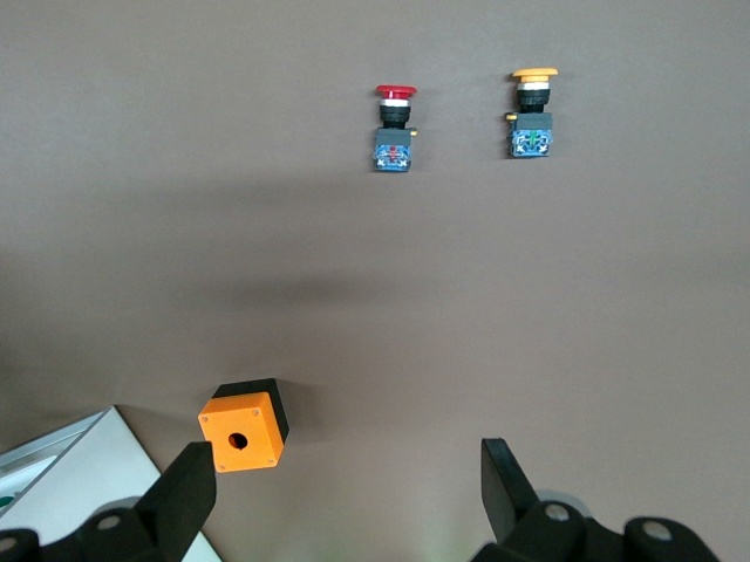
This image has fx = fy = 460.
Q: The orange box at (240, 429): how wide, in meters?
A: 0.091
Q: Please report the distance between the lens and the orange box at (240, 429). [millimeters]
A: 493
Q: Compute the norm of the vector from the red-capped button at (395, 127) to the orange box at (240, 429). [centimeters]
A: 35.5
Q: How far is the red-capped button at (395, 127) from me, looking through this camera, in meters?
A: 0.427
